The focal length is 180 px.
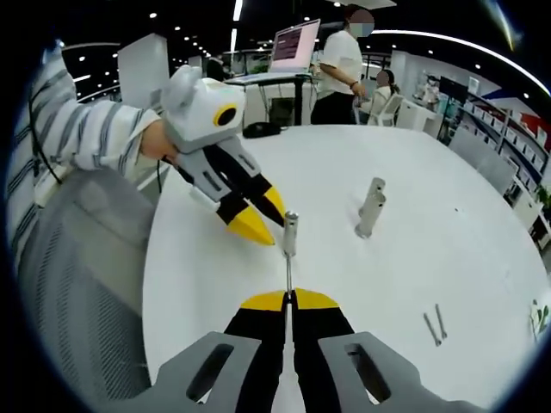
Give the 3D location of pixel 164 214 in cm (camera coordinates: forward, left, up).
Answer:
(25.7, 20.0, -0.8)

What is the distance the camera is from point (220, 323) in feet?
0.488

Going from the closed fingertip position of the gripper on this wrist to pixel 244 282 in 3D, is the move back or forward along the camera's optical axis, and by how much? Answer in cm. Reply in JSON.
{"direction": "forward", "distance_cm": 6.0}

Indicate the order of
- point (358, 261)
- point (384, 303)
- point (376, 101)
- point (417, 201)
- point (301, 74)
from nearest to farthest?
point (384, 303), point (358, 261), point (417, 201), point (301, 74), point (376, 101)

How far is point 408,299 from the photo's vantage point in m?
0.161

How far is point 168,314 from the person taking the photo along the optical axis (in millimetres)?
146

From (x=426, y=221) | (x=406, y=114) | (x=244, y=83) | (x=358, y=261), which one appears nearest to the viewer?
(x=358, y=261)

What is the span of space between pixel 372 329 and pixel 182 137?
263 millimetres

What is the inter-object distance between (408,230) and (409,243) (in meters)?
0.029

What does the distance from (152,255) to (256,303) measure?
7.97 inches

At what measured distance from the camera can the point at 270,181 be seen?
0.323 m

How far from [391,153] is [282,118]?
2.090m

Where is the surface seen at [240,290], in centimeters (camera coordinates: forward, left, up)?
(17.9, 4.7, -8.6)

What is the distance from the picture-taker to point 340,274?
7.67 inches

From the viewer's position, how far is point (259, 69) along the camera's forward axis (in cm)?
266.9

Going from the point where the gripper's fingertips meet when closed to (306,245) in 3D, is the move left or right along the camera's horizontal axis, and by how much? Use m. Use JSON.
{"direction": "right", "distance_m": 0.023}

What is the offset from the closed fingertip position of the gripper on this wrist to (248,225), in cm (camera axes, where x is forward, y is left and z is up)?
(4.4, 3.8, 4.7)

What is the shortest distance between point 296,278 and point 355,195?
183 mm

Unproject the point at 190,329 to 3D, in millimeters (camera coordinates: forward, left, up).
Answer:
(139, 97, -123)

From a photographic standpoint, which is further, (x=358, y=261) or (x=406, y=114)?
(x=406, y=114)

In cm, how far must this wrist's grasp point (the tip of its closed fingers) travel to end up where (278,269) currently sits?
7.5

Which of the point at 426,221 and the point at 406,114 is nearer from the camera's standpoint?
the point at 426,221

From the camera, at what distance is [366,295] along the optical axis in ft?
0.566

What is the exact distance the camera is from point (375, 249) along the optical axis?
219 millimetres

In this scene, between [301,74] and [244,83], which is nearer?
[244,83]

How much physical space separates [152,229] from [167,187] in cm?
11.4

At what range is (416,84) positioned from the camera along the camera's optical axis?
119.26 inches
